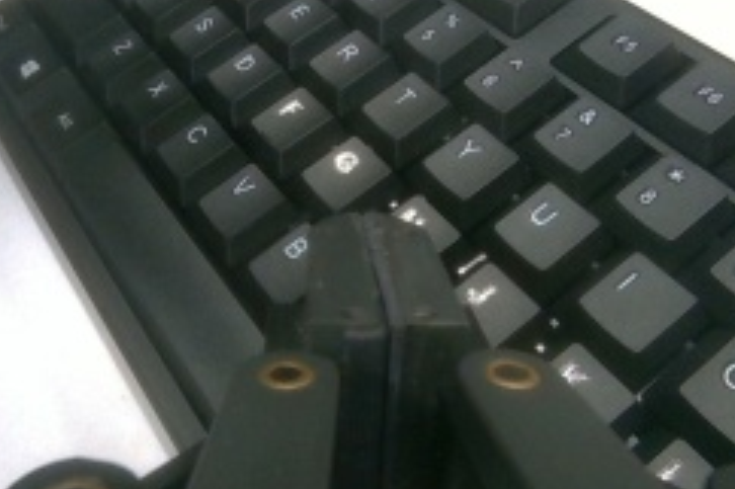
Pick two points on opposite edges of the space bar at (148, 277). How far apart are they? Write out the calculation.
True size ≈ 1.7 cm
Opposite edges: (123, 294), (197, 246)
Apparent size = √((197 - 123)² + (294 - 246)²) = 88 px
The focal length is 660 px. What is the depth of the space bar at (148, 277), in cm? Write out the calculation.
Distance = focal length × true size / apparent size = 660 × 1.7 / 88 = 12.8 cm
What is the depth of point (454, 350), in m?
0.074
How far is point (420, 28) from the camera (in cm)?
14.4
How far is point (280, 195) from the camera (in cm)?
13.0
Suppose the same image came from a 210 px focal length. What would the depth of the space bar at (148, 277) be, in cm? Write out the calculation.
Distance = focal length × true size / apparent size = 210 × 1.7 / 88 = 4.1 cm
